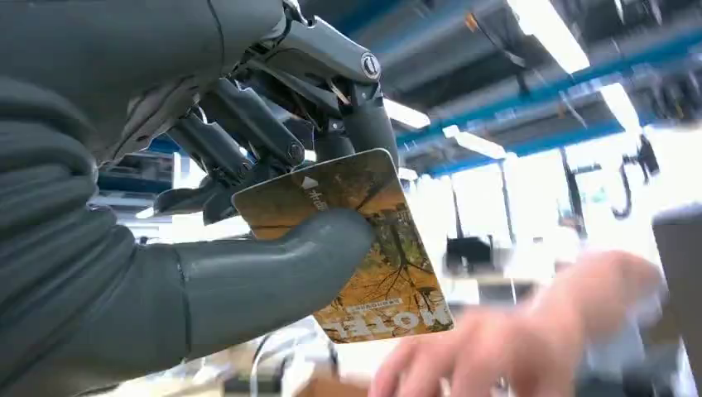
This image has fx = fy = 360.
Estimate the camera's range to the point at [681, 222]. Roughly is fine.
Around 220 millimeters
